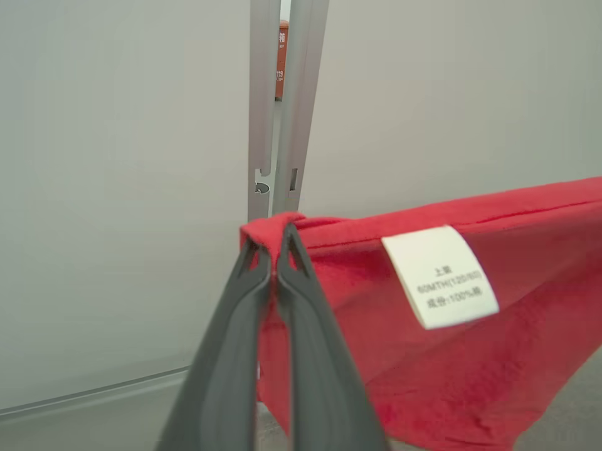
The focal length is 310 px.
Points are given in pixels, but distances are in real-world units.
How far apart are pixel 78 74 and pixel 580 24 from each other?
616 millimetres

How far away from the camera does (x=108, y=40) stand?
10.14 inches

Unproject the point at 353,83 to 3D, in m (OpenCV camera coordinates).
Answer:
(0.062, -0.168, 0.365)

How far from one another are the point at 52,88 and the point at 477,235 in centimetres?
36.7

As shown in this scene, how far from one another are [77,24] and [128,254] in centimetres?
27.9

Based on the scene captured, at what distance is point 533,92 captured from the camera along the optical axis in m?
0.461

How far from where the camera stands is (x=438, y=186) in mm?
516

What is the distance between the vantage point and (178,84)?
0.990 ft

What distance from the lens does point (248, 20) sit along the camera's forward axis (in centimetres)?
28.9

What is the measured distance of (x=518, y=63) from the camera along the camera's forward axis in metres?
0.423

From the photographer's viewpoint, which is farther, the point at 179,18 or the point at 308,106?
the point at 308,106

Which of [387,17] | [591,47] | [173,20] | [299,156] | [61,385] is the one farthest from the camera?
[61,385]

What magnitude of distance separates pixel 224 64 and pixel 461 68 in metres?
0.297

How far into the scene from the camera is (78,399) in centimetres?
49.2

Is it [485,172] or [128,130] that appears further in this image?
[485,172]

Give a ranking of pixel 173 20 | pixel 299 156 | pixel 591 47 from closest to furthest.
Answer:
1. pixel 173 20
2. pixel 299 156
3. pixel 591 47

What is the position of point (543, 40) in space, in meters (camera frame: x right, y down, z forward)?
(0.316, -0.242, 0.413)

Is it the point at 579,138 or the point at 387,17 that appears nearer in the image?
the point at 387,17

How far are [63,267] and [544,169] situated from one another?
31.29 inches

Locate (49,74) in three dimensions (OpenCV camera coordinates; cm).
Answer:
(-23.9, -14.5, 25.6)

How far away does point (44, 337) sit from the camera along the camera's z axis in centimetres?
44.3

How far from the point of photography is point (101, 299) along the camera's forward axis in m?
0.436

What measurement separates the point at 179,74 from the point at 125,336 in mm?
439
